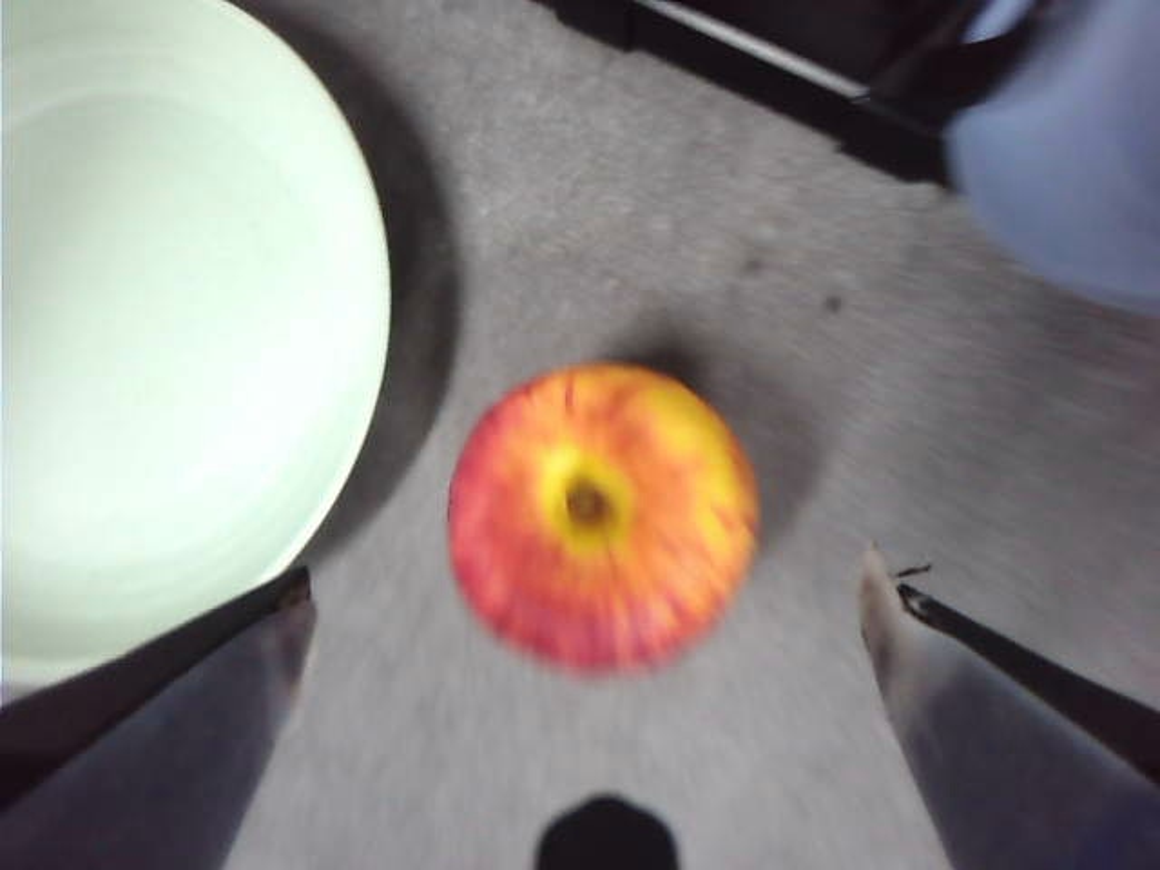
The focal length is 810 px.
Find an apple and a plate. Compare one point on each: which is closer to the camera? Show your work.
Apple: pixel (602, 512), depth ≈ 17.5 cm
Plate: pixel (200, 285), depth ≈ 24.6 cm
Comparison: 17.5 < 24.6
Answer: apple
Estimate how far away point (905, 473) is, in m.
0.23
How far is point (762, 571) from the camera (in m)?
0.23
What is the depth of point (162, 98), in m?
0.25
